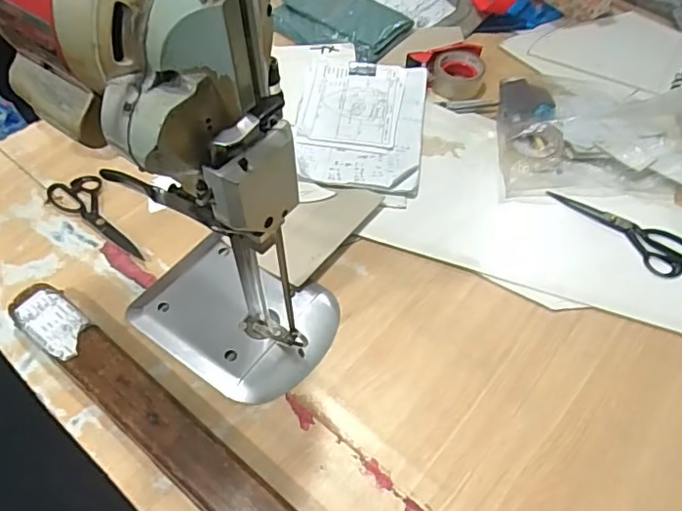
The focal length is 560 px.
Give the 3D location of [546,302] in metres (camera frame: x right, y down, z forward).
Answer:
(0.286, 0.066, 0.781)

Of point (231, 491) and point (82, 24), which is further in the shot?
point (231, 491)

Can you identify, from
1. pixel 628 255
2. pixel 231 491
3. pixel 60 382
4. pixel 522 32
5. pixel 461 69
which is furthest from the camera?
pixel 522 32

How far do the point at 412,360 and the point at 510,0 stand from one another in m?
0.801

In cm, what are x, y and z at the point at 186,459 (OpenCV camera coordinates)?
(-16.3, 21.7, 59.7)

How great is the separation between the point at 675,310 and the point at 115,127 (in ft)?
2.479

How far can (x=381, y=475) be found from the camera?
0.639 m

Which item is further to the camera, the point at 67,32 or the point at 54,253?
the point at 54,253

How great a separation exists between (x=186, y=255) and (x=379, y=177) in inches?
12.49

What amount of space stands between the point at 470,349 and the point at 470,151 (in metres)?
0.372

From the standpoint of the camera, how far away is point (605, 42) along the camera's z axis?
1.133m

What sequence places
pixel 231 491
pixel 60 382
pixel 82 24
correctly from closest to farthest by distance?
pixel 82 24 < pixel 231 491 < pixel 60 382

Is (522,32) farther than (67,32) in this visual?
Yes

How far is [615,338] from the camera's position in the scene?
746 millimetres

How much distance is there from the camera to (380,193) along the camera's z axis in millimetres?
872

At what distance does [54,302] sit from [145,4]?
0.485m

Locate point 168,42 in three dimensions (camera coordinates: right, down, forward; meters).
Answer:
(-0.109, -0.135, 0.357)

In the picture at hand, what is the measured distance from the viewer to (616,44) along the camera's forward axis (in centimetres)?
112.9

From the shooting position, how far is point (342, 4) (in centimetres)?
116.2

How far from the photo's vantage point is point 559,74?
3.535 feet

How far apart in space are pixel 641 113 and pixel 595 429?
57.9cm

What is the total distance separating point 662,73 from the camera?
3.474 ft

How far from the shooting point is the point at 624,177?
0.904 metres
